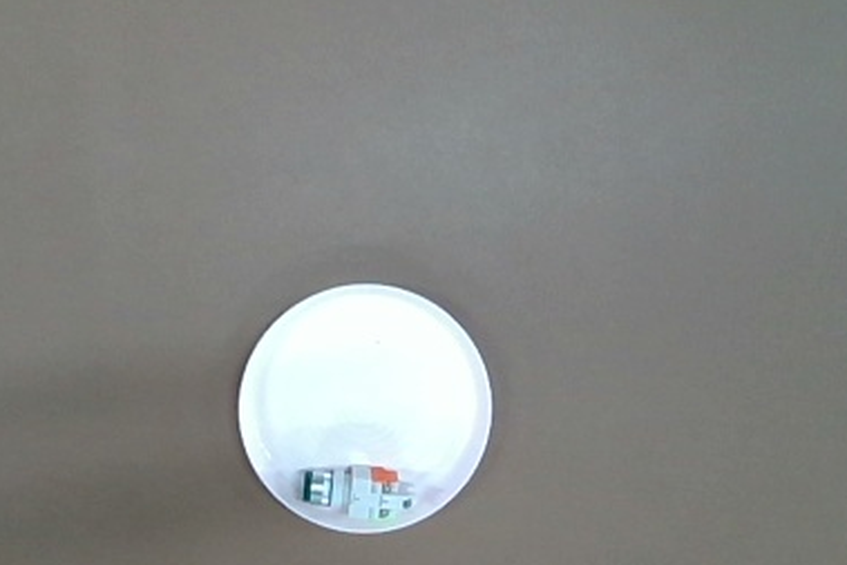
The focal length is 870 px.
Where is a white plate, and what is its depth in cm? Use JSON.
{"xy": [365, 376], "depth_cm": 64.3}
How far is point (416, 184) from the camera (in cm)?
63.0
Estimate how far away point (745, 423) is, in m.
0.647
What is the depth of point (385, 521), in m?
0.632
